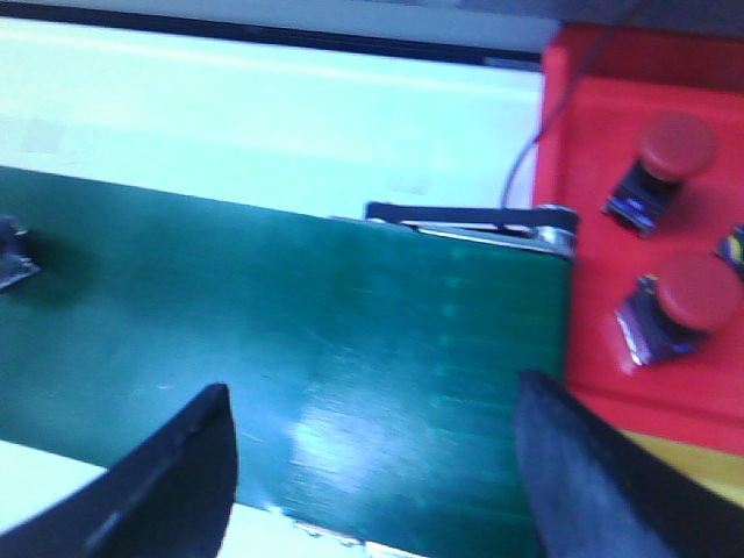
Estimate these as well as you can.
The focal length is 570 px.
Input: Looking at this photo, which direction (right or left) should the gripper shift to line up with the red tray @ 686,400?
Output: Right.
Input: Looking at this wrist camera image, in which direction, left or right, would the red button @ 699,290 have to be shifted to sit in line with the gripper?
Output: Left.
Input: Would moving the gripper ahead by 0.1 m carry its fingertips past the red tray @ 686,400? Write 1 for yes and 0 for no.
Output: 0
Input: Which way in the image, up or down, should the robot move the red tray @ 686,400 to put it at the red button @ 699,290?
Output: Up.
